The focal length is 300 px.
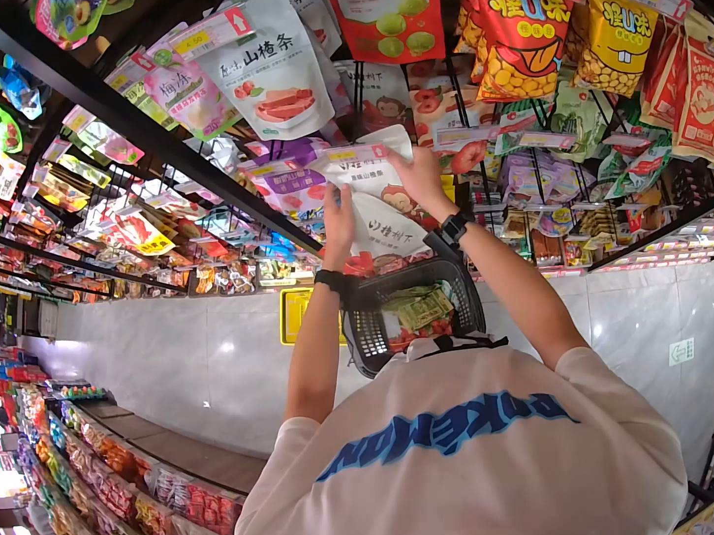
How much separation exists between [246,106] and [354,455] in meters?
0.458

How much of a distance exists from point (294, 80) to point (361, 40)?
0.169m

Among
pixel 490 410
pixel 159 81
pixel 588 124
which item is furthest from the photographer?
pixel 588 124

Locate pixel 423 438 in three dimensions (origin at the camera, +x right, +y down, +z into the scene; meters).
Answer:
(0.061, 0.164, 0.253)

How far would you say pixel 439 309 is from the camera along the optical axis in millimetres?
1403

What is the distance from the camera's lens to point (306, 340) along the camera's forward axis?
467 mm

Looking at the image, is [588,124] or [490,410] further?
[588,124]

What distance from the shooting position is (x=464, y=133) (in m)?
0.421

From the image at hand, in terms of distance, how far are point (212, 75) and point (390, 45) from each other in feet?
0.902

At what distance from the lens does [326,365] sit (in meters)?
0.456

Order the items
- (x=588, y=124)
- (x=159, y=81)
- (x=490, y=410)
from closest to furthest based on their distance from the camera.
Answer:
(x=490, y=410)
(x=159, y=81)
(x=588, y=124)

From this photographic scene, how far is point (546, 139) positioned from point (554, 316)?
28.8 cm

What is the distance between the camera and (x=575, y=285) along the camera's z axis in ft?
4.569

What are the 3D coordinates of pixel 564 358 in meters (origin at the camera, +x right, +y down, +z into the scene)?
(0.241, 0.107, 0.281)

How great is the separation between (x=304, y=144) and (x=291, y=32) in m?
0.260

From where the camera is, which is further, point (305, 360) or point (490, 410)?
point (305, 360)

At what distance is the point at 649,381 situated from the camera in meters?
1.019

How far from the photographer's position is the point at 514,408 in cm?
24.0

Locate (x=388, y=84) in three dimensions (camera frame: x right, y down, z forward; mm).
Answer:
(65, -416, 596)

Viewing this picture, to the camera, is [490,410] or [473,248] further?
[473,248]

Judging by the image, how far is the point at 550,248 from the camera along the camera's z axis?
1266 millimetres

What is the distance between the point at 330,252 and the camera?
539 millimetres

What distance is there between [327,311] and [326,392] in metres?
0.133
